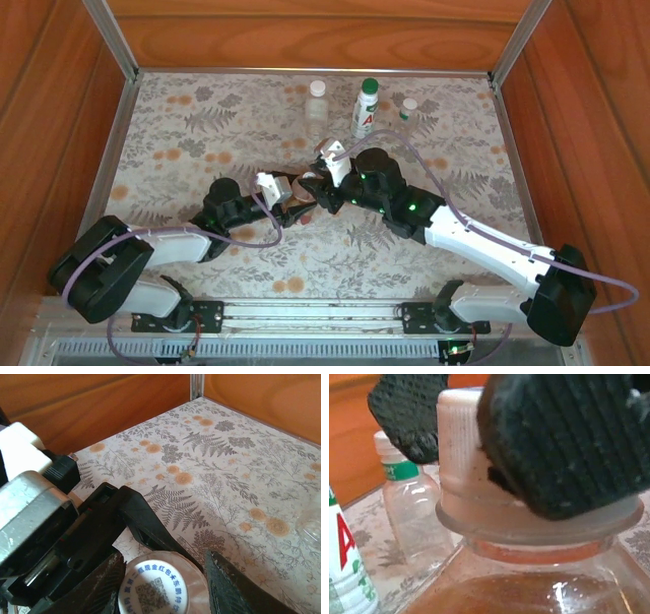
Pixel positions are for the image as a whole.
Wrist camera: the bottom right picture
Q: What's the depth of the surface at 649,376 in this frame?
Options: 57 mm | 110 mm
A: 110 mm
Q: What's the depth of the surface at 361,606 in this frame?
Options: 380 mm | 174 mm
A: 380 mm
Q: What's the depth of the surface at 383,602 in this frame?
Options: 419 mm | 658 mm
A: 419 mm
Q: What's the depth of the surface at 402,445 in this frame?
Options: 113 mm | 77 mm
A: 77 mm
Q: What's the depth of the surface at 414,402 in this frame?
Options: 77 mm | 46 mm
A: 77 mm
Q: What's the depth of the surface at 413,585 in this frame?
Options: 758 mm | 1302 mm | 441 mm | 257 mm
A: 441 mm
